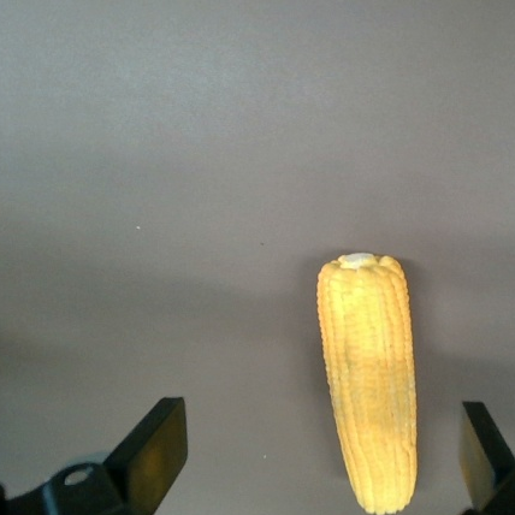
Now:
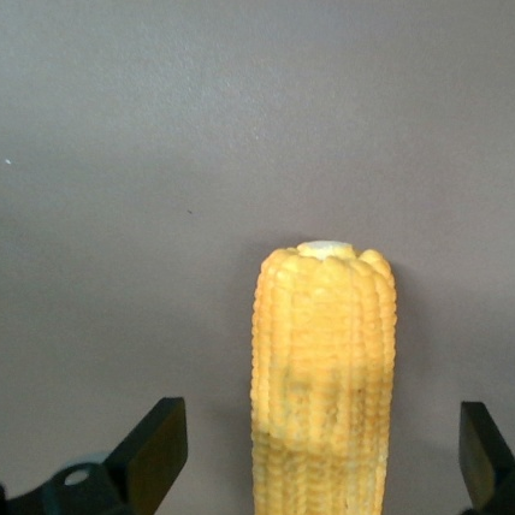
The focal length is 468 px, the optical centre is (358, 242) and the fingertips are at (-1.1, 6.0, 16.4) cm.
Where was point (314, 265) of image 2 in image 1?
[352, 274]
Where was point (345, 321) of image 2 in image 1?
[376, 306]
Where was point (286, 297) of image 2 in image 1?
[338, 296]
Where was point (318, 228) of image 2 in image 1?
[350, 242]
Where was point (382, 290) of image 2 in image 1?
[396, 282]
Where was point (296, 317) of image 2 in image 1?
[346, 307]
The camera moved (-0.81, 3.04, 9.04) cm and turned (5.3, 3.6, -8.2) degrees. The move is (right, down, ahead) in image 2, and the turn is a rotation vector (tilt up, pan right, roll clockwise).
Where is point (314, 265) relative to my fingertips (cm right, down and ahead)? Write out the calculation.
In image 1: (352, 274)
Lens distortion: small
Corrected for the turn = (352, 274) rotated by (-5.3, -3.6, 8.2) degrees = (315, 315)
Shift in y = 315 - 265 = 50 px
Pixels from centre = 315 - 242 = 73 px
Depth = (focal length * move down - pixels from centre * move ahead) / shift = (468 * 3.04 - 73 * 9.04) / 50 = (1422.72 - 659.92) / 50 = 762.8 / 50 = 15.3 cm
Right of the camera = (x - centre x) * depth / focal length = (314 - 358) * 15.3 / 468 = -1.4 cm
Down from the camera = (y - centre y) * depth / focal length = (265 - 242) * 15.3 / 468 = 0.8 cm
Offset = (right, down, depth) - fingertips = (-1.4, 0.8, 15.3) - (-1.1, 6.0, 16.4) = (-0.3, -5.2, -1.1) cm
Between the fingers? no
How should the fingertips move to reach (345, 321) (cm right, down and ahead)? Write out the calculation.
In image 1: (376, 306)
Lens distortion: small
Corrected for the turn = (376, 306) rotated by (-5.3, -3.6, 8.2) degrees = (334, 351)
Shift in y = 351 - 321 = 30 px
Pixels from centre = 351 - 242 = 109 px
Depth = (focal length * move down - pixels from centre * move ahead) / shift = (468 * 3.04 - 109 * 9.04) / 30 = (1422.72 - 985.36) / 30 = 437.36 / 30 = 14.6 cm
Right of the camera = (x - centre x) * depth / focal length = (345 - 358) * 14.6 / 468 = -0.4 cm
Down from the camera = (y - centre y) * depth / focal length = (321 - 242) * 14.6 / 468 = 2.5 cm
Offset = (right, down, depth) - fingertips = (-0.4, 2.5, 14.6) - (-1.1, 6.0, 16.4) = (0.7, -3.5, -1.8) cm
Between the fingers? no
